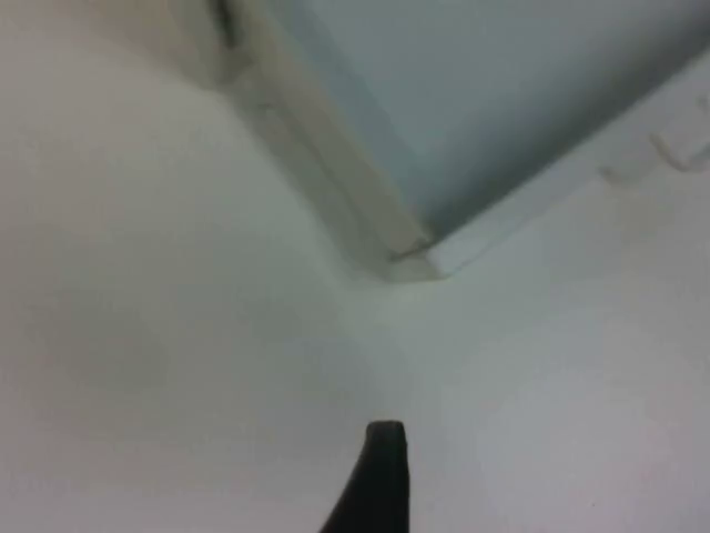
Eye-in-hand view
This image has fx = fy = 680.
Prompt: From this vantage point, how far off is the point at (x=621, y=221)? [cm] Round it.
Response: about 33 cm

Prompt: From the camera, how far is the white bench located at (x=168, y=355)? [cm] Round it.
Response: about 31 cm

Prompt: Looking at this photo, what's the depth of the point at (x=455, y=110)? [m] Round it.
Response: about 0.33 m

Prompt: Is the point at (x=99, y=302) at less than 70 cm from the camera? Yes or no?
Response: yes

